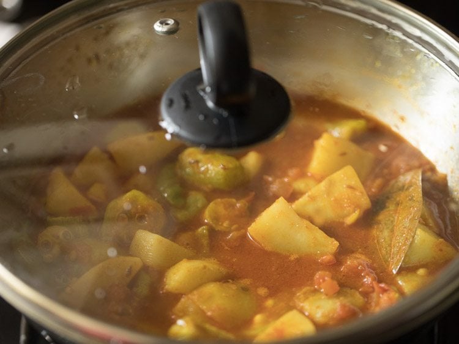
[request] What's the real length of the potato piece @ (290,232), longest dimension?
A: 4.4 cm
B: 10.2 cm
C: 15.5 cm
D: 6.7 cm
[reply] A
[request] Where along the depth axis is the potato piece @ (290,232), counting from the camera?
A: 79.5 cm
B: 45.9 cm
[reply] B
